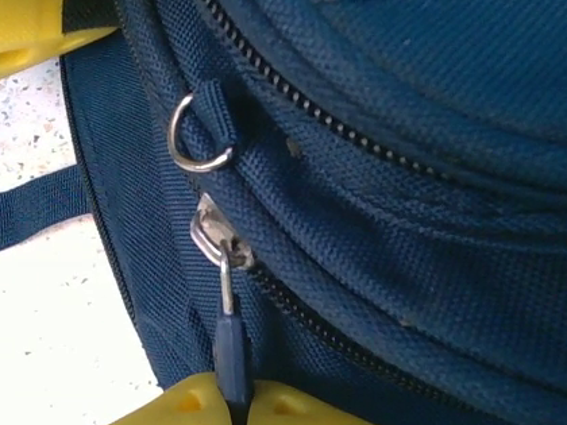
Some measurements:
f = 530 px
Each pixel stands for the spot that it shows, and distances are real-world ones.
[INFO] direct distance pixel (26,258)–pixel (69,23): 4 inches.
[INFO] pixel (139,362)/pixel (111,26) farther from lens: Pixel (139,362).
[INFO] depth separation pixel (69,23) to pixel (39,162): 3 inches.
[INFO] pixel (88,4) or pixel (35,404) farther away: Pixel (35,404).
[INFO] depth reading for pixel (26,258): 8 inches.
